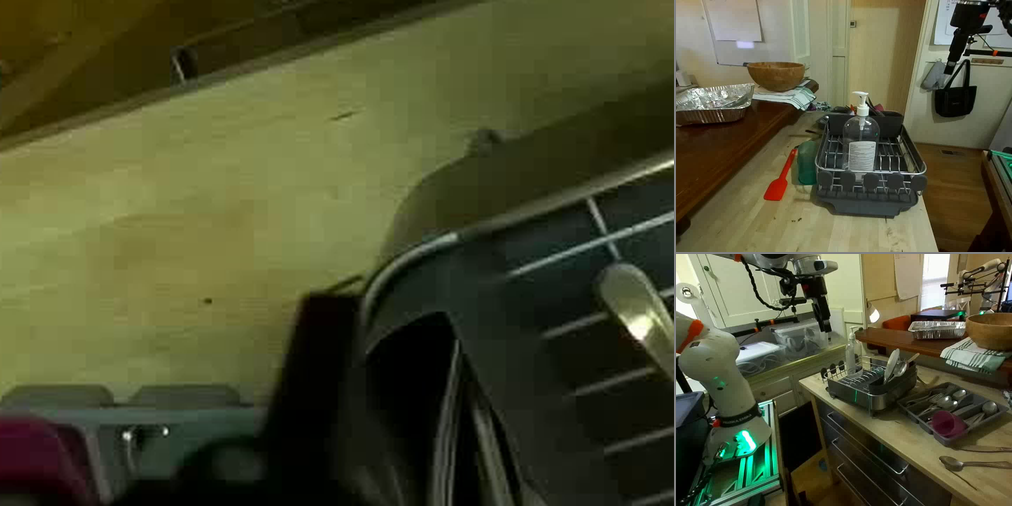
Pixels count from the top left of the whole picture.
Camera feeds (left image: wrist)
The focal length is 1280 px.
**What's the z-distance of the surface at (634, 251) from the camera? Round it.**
19 in.

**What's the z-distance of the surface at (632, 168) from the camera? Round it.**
17 in.

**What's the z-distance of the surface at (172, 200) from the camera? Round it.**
23 in.

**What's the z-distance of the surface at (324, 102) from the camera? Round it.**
22 in.

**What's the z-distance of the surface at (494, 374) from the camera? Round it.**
17 in.

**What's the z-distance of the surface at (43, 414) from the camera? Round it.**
24 in.

